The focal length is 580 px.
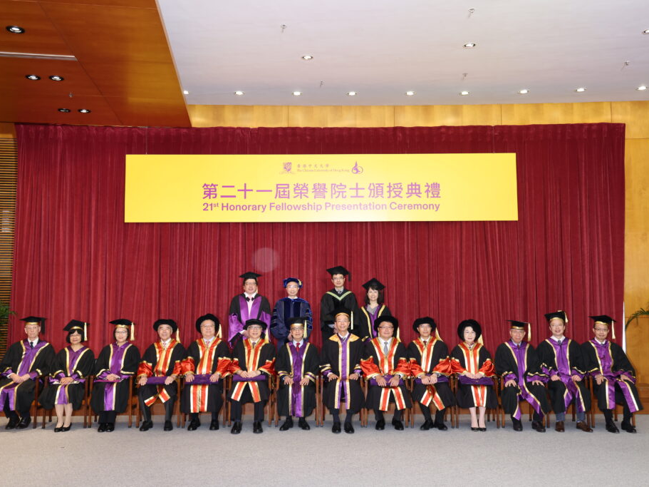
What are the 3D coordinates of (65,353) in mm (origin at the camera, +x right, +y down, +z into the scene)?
(-2598, 1102, 5872)

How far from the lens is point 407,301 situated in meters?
7.07

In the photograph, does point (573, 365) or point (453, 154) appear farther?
point (453, 154)

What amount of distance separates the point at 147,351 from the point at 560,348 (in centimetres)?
414

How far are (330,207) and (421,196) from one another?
1.11 meters

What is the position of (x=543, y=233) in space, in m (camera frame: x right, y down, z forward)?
(2.69, -0.12, 7.17)

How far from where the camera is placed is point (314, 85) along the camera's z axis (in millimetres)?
6785

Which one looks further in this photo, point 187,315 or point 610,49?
point 187,315

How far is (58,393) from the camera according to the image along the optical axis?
5.54m

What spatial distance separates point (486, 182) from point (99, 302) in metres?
4.89

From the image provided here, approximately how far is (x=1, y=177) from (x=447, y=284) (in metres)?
5.64

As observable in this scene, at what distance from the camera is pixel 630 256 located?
23.9 ft

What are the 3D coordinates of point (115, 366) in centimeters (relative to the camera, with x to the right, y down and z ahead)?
(-207, 121, 579)

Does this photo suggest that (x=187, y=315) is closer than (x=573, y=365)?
No

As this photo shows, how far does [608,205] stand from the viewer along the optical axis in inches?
282

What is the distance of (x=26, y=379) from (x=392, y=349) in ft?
11.8

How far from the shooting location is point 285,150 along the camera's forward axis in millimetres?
7329

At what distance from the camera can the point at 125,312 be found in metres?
7.01

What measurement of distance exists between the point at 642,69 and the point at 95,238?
6.57 meters

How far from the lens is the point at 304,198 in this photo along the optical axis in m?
7.14

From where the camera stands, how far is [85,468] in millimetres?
4171
